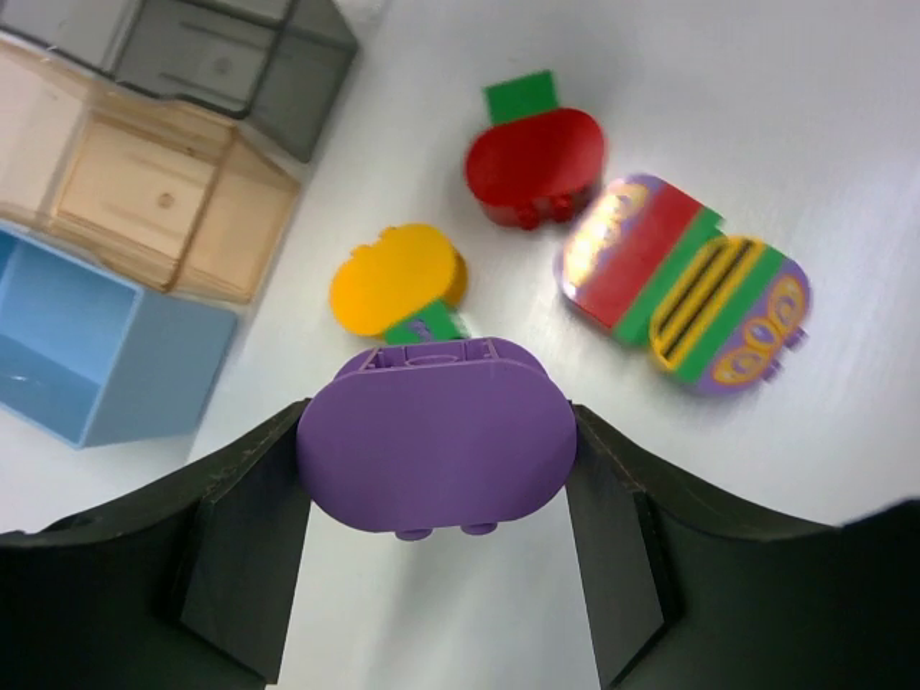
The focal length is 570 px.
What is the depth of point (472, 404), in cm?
12.2
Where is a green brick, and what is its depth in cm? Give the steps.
Position in the image: (525, 97)
Edge pixels: (487, 107), (553, 88)
Span in pixels = √((553 - 487)² + (107 - 88)²) = 69 px
Physical span ≈ 3.0 cm
Distance from the camera = focal length × physical span / span in pixels = 570 × 3.0 / 69 = 24.8 cm
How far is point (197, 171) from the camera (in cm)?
31.5
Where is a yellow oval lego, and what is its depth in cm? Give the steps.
Position in the image: (394, 276)
Edge pixels: (331, 302), (457, 253)
Span in pixels = √((457 - 331)² + (302 - 253)²) = 135 px
Physical span ≈ 6.2 cm
Distance from the camera = focal length × physical span / span in pixels = 570 × 6.2 / 135 = 26.2 cm
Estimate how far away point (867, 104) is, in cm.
24.6
